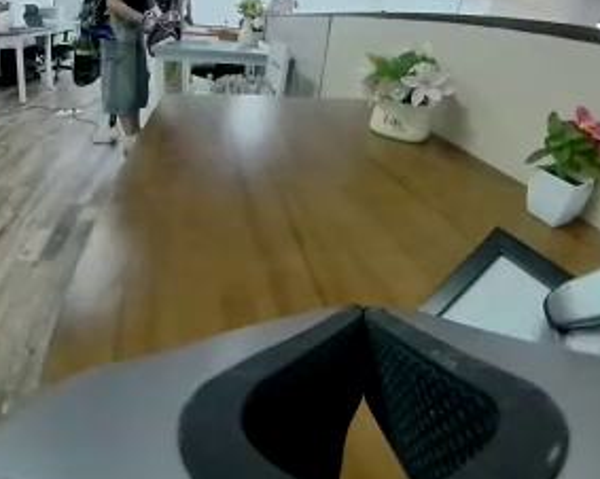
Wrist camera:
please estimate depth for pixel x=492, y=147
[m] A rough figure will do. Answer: About 0.50 metres
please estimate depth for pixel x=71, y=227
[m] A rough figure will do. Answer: About 1.42 metres
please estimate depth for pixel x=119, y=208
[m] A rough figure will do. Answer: About 0.32 metres
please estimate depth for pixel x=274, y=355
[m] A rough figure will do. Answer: About 0.08 metres
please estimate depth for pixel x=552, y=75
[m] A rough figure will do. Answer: About 0.35 metres
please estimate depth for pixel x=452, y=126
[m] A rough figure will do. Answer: About 0.59 metres
